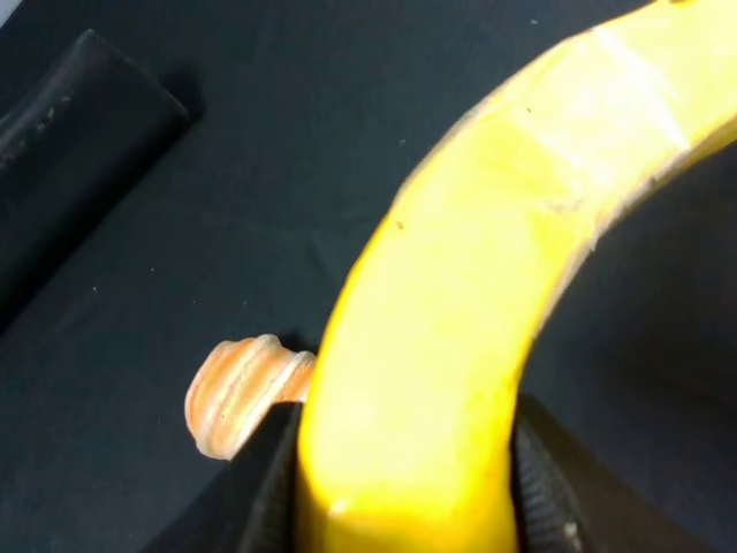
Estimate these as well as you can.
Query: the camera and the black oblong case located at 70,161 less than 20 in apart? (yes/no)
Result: yes
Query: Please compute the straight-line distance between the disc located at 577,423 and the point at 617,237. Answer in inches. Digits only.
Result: no disc in this image
